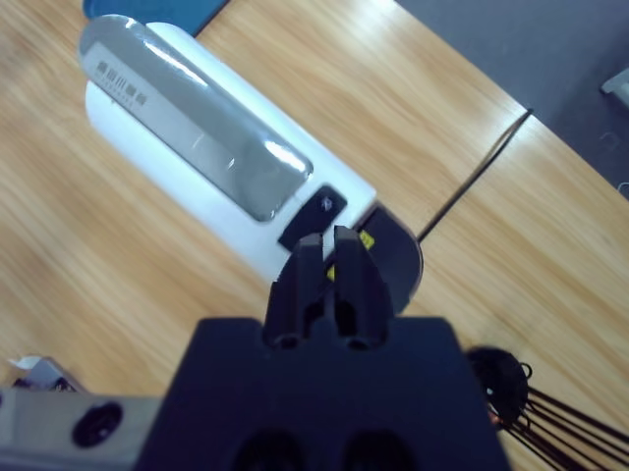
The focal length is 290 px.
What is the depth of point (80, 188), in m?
0.39
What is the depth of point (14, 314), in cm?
36.7
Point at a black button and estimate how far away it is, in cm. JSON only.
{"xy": [315, 216], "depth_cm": 17.5}
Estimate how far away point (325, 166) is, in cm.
18.4
